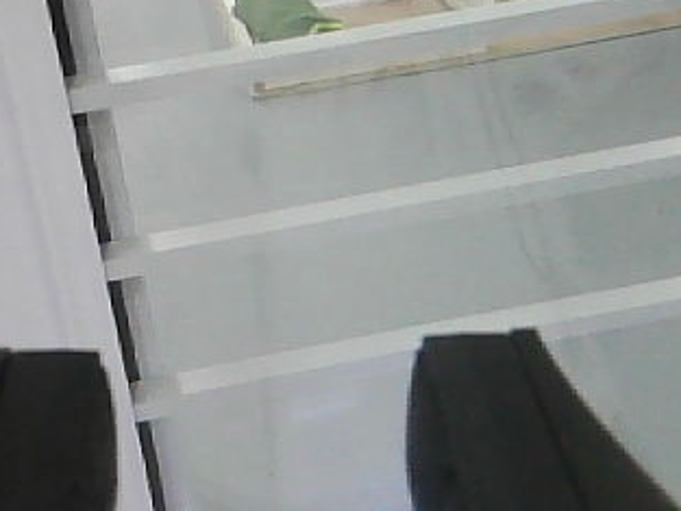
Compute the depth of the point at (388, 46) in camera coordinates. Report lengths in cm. about 39 cm
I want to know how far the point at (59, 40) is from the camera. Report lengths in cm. about 35 cm
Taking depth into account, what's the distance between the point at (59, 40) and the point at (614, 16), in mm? about 201 mm
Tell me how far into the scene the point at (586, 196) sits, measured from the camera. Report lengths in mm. about 406 mm
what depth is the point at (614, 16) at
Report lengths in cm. about 40 cm
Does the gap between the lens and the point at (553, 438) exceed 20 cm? no
